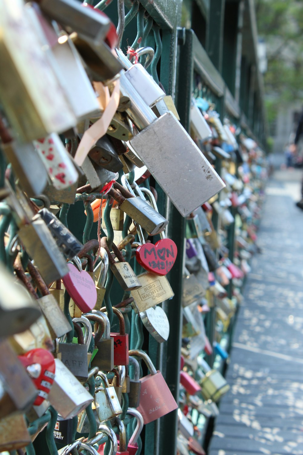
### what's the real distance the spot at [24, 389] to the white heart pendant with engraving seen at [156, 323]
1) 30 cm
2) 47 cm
1)

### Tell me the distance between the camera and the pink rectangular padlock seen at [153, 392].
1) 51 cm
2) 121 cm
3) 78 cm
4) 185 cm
3)

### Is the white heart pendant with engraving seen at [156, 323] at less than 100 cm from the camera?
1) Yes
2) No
1)

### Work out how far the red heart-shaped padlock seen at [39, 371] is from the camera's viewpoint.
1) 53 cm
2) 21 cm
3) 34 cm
1)

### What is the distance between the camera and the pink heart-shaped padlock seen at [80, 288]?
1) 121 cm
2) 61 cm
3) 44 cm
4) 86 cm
2)

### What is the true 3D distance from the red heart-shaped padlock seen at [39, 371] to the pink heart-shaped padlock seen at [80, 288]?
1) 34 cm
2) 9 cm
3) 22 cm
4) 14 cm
2)

